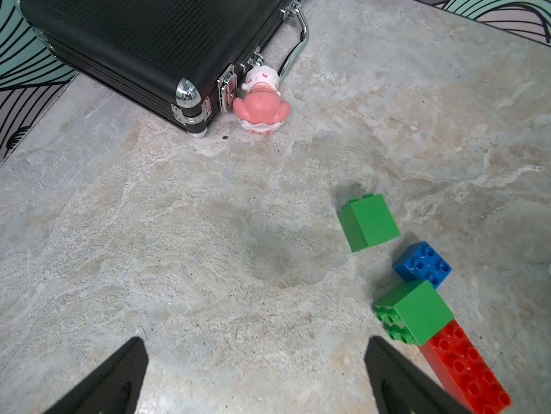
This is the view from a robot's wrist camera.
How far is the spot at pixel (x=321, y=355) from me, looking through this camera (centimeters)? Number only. 19.8
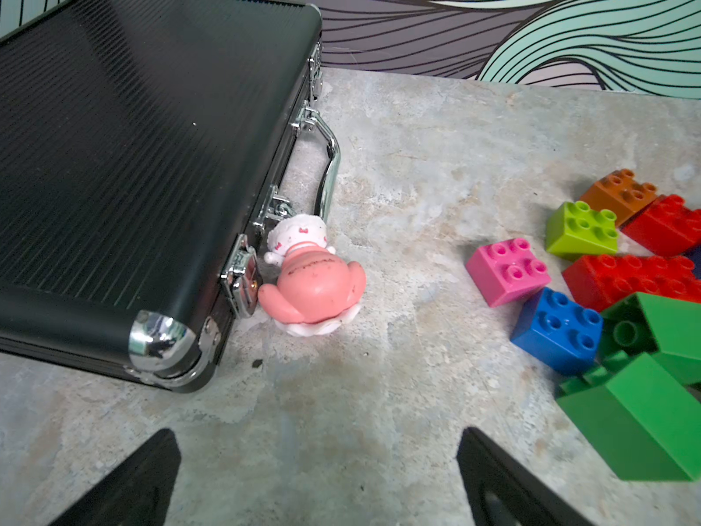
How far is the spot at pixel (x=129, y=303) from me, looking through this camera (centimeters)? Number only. 9.7
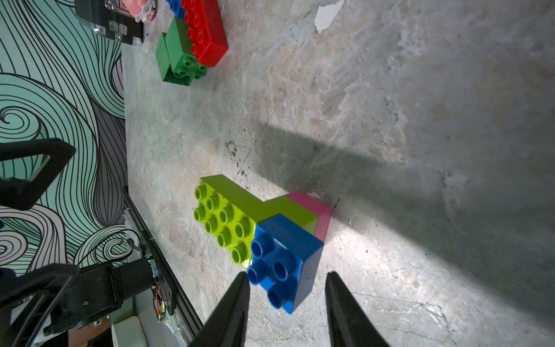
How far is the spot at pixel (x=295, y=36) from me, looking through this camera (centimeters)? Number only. 14.2
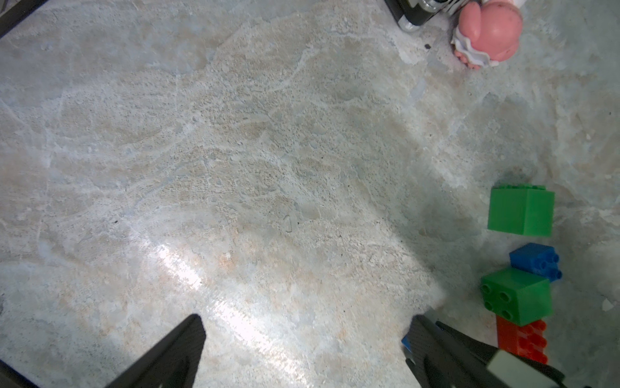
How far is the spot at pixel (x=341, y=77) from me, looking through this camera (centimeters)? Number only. 17.9
